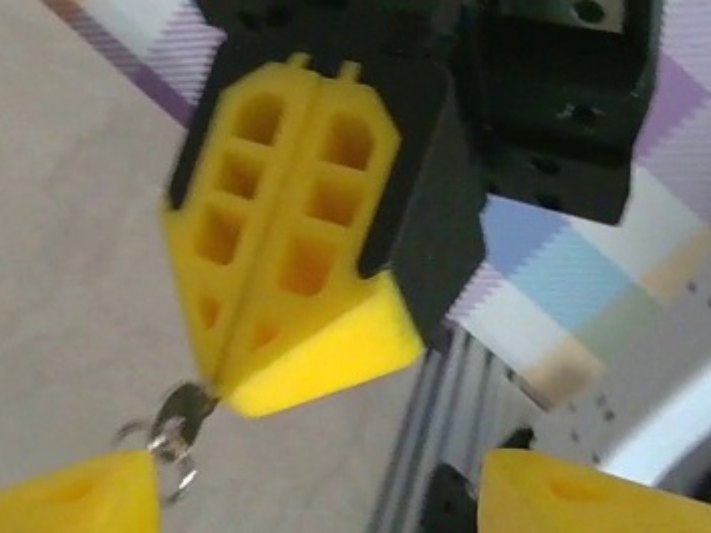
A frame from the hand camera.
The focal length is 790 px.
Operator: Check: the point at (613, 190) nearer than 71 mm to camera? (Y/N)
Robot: N
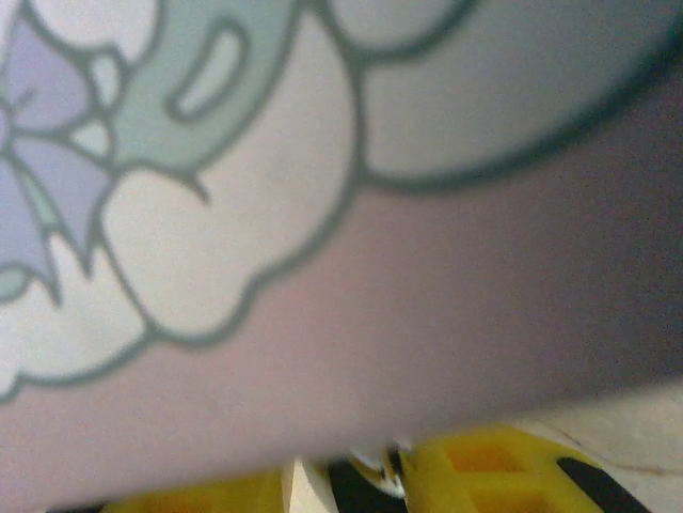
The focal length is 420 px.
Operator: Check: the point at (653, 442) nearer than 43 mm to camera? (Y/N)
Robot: N
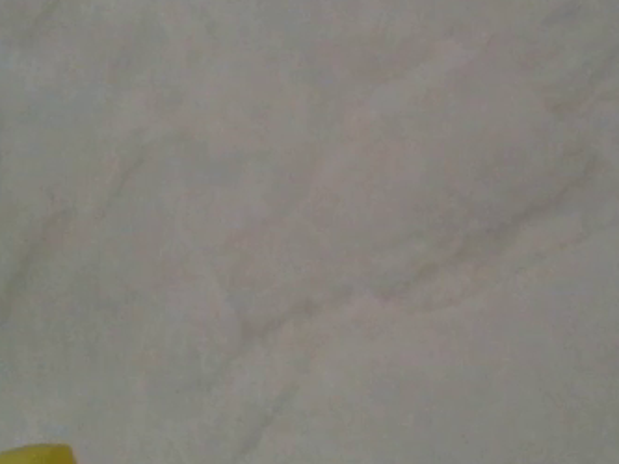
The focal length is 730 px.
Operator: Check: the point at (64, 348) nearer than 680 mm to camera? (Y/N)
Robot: Y
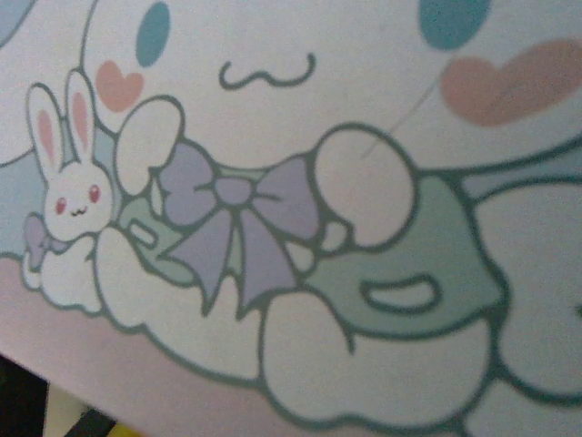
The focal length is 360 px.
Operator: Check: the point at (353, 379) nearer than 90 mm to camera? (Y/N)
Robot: Y
